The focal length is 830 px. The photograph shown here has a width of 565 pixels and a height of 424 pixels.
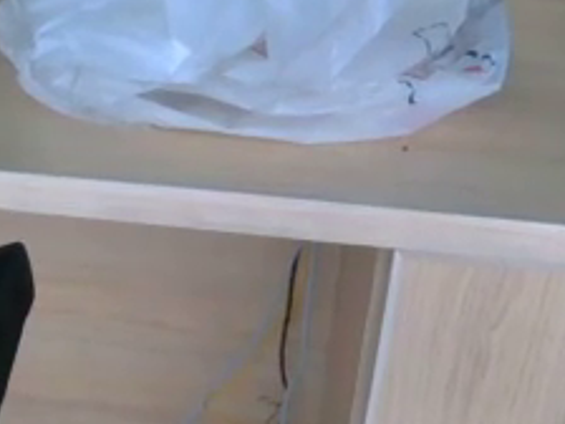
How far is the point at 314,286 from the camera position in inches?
36.55

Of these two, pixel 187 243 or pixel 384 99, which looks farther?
pixel 187 243

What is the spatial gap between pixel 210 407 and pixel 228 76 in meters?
0.797

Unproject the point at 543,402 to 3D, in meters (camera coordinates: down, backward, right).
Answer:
(0.089, -0.380, 0.122)

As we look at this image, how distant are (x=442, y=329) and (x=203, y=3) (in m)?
0.172

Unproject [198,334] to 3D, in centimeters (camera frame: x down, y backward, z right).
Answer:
(14.9, -99.3, -10.2)

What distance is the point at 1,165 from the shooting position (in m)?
0.341

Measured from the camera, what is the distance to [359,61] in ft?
1.114

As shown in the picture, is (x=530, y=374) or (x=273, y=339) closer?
(x=530, y=374)

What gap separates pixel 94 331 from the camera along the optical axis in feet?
3.315

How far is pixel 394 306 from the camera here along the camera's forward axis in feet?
1.173

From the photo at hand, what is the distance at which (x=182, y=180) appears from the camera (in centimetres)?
33.8

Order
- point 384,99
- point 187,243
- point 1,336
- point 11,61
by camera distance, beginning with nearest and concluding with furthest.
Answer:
point 1,336 < point 384,99 < point 11,61 < point 187,243

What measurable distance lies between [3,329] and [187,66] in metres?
0.194

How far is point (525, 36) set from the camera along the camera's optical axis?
52.2cm

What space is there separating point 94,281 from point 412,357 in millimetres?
660

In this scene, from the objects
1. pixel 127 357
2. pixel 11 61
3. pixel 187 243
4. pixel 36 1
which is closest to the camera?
pixel 36 1

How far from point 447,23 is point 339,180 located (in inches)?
4.01

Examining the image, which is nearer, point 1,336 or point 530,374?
point 1,336

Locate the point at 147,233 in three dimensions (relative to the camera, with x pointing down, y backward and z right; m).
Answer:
(0.027, -0.930, -0.150)

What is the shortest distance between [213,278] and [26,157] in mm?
610

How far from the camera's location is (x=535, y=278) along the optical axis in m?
0.344

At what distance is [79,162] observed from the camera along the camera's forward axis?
34.7cm
